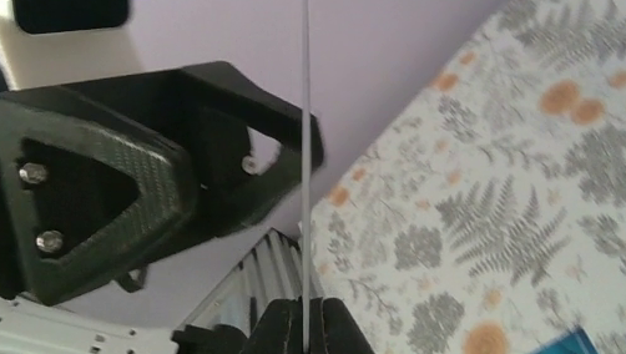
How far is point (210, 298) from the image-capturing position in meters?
0.829

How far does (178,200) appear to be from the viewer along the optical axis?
0.119 meters

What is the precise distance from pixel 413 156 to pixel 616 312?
0.311m

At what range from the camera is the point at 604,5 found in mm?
545

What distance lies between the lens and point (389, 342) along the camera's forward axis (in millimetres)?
518

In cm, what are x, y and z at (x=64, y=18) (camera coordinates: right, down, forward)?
(-8.6, -5.5, 18.0)

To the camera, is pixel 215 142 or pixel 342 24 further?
pixel 342 24

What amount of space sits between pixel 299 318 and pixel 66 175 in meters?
0.102

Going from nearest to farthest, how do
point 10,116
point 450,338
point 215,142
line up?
point 10,116 < point 215,142 < point 450,338

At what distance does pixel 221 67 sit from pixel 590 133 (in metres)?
0.389

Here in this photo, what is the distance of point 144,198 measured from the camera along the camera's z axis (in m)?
0.126

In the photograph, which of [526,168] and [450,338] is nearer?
[450,338]

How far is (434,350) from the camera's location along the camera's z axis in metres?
0.473

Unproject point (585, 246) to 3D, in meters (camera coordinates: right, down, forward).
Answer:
(0.210, 0.053, 0.420)

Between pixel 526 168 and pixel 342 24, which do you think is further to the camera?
pixel 342 24

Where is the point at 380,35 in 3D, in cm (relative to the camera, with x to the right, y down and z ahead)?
(9.1, -19.0, 70.5)

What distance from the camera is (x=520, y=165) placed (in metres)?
0.513

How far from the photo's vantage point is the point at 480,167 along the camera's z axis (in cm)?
55.2

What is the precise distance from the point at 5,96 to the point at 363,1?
0.588 meters

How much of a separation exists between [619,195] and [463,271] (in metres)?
0.146

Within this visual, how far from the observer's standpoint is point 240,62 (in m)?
0.682

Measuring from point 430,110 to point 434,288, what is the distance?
252 mm

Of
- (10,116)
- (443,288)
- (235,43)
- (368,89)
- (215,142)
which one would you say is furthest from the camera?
(368,89)
